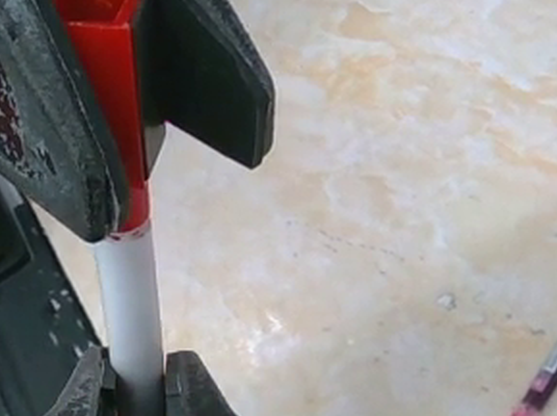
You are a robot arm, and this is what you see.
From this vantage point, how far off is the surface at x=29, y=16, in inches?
Around 3.2 in.

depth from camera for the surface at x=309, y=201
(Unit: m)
The depth is 0.439 m.

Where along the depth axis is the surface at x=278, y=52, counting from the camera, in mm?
The surface at x=278, y=52 sits about 504 mm away.

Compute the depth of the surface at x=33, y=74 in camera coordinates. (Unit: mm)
It's 82 mm away.

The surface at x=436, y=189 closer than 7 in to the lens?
No.

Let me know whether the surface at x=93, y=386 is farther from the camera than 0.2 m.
No.

